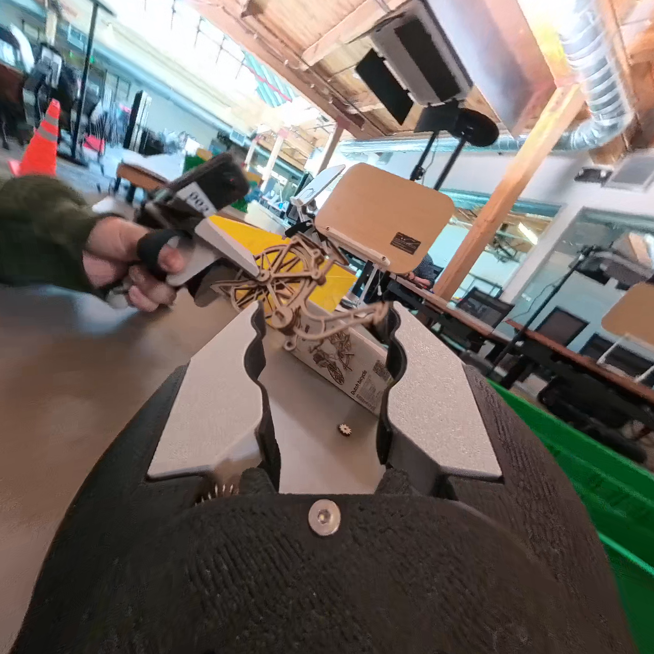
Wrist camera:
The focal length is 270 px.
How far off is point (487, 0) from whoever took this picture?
Roughly 1.96 meters.
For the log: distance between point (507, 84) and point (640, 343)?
Roughly 2.42 meters.
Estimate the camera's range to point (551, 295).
Roughly 1.42 meters.
